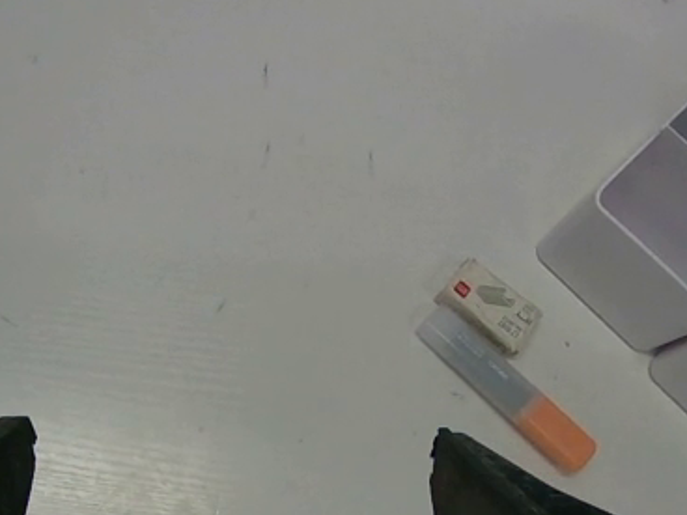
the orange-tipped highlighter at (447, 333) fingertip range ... 287mm.
